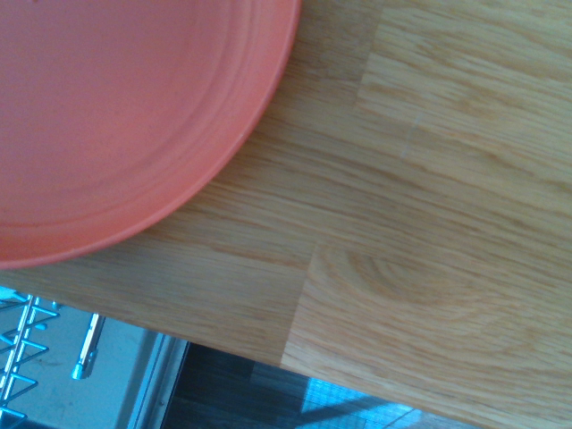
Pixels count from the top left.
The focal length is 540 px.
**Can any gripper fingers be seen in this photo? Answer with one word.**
No

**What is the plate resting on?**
The plate is resting on a wooden countertop.

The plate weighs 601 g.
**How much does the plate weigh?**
The plate weighs 601 g.

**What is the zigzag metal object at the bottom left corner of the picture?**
It is part of a wire rack, in what looks like an open dishwasher.

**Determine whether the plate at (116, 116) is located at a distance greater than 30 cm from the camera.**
No

